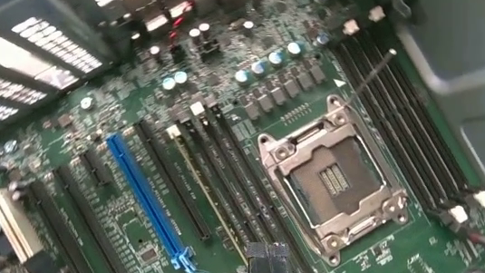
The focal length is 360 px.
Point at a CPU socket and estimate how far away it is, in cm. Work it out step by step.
Position in the image: (332, 174)
Opposite edges: (303, 127), (365, 234)
Apparent size = √((365 − 303)² + (234 − 127)²) = 124 px
True size ≈ 8.5 cm
Distance = focal length × true size / apparent size = 360 × 8.5 / 124 = 24.7 cm
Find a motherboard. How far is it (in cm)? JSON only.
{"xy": [276, 117], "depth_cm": 24.9}
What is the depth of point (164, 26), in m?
0.239
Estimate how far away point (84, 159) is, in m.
0.233
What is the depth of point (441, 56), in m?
0.233
